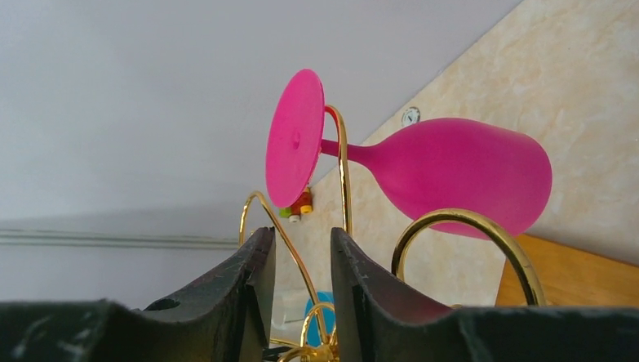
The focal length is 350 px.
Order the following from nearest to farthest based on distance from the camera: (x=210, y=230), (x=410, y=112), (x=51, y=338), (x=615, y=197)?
(x=51, y=338), (x=615, y=197), (x=410, y=112), (x=210, y=230)

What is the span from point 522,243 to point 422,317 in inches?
15.61

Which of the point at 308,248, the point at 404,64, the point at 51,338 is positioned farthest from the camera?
the point at 308,248

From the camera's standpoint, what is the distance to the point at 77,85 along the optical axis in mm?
490

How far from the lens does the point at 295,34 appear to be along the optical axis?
466 millimetres

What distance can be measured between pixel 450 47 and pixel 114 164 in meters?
0.637

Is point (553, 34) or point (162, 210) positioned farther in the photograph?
point (162, 210)

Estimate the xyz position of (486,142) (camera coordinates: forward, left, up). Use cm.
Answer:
(21.8, -10.2, 2.3)

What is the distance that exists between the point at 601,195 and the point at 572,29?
18.9 cm

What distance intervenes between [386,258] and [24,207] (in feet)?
2.652

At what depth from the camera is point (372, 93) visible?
0.590 metres

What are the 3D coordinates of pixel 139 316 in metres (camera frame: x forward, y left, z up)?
(0.036, 0.019, -0.014)

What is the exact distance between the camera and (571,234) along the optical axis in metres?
0.374

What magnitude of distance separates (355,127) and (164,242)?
70.8 cm

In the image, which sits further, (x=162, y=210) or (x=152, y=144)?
(x=162, y=210)

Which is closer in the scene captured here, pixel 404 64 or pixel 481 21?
pixel 481 21

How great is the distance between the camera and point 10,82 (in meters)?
0.466

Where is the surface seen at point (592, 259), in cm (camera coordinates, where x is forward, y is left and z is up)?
(33.8, -26.0, -7.5)

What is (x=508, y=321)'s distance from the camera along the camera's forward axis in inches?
1.30

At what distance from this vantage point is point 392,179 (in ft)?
0.701

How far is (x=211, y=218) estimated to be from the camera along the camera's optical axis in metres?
0.982

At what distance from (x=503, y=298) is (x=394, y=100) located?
35.2 centimetres

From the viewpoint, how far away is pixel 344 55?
0.508 metres
